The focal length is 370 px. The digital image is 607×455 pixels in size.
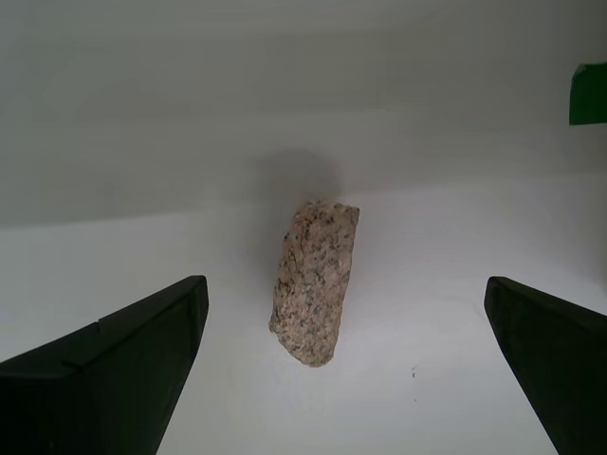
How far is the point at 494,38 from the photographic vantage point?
0.15m

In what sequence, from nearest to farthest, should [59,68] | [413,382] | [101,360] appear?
1. [101,360]
2. [59,68]
3. [413,382]

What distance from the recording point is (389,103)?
0.481 ft

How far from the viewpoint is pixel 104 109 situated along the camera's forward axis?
13.5 centimetres

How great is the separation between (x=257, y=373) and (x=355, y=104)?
0.394 ft

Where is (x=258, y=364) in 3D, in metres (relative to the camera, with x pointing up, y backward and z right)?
(-0.058, -0.162, -0.022)

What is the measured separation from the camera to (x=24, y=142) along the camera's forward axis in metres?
0.13

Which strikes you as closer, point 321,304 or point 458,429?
point 321,304

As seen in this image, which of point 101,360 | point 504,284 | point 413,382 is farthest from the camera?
point 413,382

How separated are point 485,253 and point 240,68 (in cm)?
12.7

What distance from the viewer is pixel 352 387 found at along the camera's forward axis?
16.8 centimetres

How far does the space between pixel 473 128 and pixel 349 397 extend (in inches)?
5.10

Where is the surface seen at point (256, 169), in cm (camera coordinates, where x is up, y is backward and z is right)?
(2.4, -14.5, -2.1)

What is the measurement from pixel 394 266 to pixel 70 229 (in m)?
0.13

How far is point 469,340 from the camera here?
0.17 meters

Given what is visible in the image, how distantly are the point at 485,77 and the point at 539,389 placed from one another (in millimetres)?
120

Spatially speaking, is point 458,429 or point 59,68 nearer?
point 59,68

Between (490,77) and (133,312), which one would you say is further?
(490,77)

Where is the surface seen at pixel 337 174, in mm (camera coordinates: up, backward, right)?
(23, -149, 11)

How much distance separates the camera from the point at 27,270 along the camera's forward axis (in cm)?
14.1

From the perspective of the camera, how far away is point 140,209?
0.468 ft

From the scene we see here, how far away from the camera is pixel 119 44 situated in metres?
0.13

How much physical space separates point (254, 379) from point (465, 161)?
13.0cm
